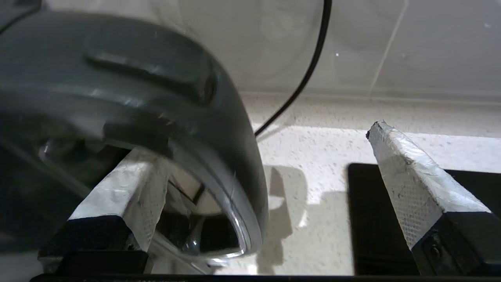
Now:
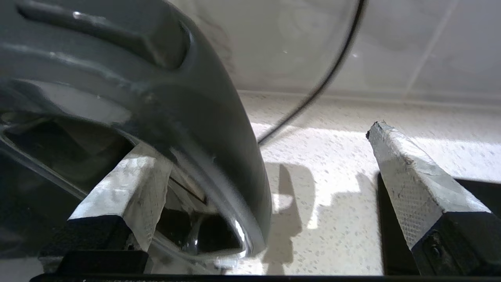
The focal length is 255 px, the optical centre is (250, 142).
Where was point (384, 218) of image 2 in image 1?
[354, 207]
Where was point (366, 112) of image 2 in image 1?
[335, 108]
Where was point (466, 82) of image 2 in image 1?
[422, 79]
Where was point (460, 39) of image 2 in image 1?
[414, 40]
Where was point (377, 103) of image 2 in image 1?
[345, 100]
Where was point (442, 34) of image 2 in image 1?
[398, 36]
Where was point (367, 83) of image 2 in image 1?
[335, 81]
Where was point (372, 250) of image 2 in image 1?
[344, 237]
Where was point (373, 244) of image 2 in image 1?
[344, 232]
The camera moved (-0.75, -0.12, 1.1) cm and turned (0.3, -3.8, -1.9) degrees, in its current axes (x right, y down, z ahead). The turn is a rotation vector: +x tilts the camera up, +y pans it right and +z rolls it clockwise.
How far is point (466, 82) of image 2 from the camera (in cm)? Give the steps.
Match in image 1: (422, 79)
Lens distortion: small
With the camera's turn undone = (422, 79) rotated by (-0.3, 3.8, 1.9) degrees = (450, 84)
Disparity in x = 450 − 466 = -16 px
Pixels from centre = 450 − 250 = 200 px
Depth = (focal length × move right − pixels from centre × move ahead) / disparity = (255 × (-0.75) − 200 × 1.1) / (-16) = (-191.25 − 220) / (-16) = -411.25 / (-16) = 25.7 cm
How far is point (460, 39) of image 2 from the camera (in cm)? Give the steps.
Match in image 1: (414, 40)
Lens distortion: small
With the camera's turn undone = (414, 40) rotated by (-0.3, 3.8, 1.9) degrees = (442, 43)
Disparity in x = 442 − 460 = -18 px
Pixels from centre = 442 − 250 = 192 px
Depth = (focal length × move right − pixels from centre × move ahead) / disparity = (255 × (-0.75) − 192 × 1.1) / (-18) = (-191.25 − 211.2) / (-18) = -402.45 / (-18) = 22.4 cm
